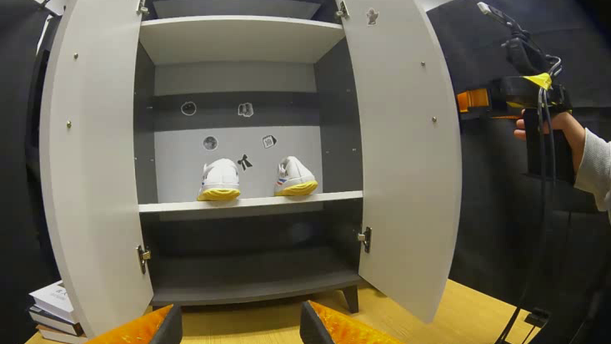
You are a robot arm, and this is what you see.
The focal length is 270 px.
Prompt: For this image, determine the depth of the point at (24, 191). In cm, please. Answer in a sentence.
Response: The point at (24, 191) is at a depth of 51.4 centimetres.

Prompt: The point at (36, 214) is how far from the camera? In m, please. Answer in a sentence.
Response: The z-distance from the camera to the point at (36, 214) is 0.562 metres.

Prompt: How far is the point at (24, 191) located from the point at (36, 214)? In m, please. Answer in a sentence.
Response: The Euclidean distance from the point at (24, 191) to the point at (36, 214) measures 0.110 metres.

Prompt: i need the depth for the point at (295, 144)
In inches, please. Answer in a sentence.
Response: From the lens, the point at (295, 144) is about 31.3 inches away.

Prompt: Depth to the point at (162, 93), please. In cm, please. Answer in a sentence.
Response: In this image, the depth of the point at (162, 93) is roughly 65.8 centimetres.

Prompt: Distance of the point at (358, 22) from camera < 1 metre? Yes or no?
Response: Yes

